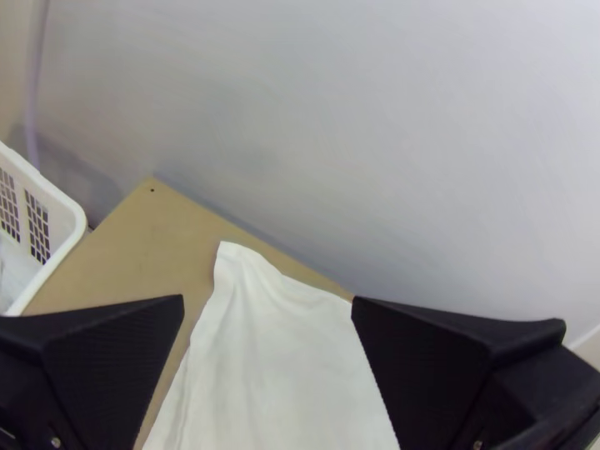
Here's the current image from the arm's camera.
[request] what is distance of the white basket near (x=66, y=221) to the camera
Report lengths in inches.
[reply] Approx. 14 in
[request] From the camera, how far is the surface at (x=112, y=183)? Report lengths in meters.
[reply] Approx. 0.55 m
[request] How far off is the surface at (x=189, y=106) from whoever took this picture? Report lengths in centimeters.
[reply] Approx. 42 cm
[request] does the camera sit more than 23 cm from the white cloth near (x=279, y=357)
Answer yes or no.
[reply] Yes
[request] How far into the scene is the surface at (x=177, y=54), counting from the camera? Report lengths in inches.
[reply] Approx. 14 in
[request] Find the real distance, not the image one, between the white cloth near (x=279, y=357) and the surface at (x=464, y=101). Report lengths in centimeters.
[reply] Approx. 45 cm
